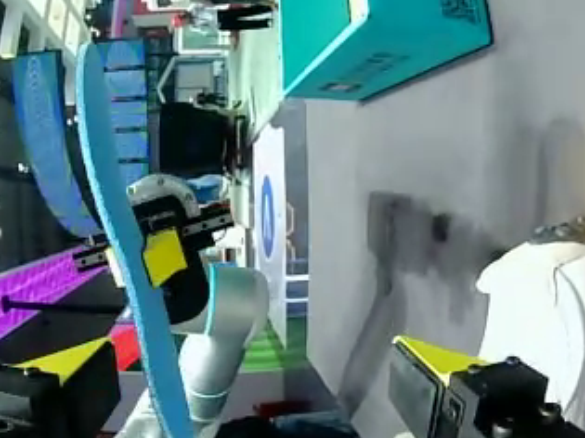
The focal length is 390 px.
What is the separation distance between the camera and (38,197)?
7.304 meters

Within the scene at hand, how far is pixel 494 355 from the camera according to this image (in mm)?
237

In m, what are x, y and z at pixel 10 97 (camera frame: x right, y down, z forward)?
(-5.836, -2.526, 6.386)

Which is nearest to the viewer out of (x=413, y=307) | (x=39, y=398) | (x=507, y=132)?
(x=39, y=398)

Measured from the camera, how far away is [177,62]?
291.96 inches

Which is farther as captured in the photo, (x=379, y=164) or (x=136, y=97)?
(x=136, y=97)

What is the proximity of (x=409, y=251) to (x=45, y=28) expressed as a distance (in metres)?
9.086

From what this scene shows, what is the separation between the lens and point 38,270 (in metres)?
6.997

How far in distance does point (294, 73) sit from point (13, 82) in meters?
8.239

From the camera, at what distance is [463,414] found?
0.074 m

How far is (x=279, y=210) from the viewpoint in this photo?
200.68 inches

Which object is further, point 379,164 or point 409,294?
point 379,164

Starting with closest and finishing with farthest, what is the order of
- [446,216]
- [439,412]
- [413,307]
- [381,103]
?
[439,412] < [446,216] < [413,307] < [381,103]

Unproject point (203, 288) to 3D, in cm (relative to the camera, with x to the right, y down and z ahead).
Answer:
(-7.7, 6.1, 33.6)

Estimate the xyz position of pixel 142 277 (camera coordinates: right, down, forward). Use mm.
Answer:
(-80, 32, 198)

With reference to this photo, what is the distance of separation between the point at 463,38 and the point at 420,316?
34.6cm

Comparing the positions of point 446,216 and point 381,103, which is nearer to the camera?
point 446,216

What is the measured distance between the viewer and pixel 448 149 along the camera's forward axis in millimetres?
429

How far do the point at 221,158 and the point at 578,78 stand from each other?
7.452 meters

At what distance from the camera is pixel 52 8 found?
6566mm

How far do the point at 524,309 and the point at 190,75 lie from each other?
8.235 m

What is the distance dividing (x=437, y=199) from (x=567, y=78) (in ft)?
0.772

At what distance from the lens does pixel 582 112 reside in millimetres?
235
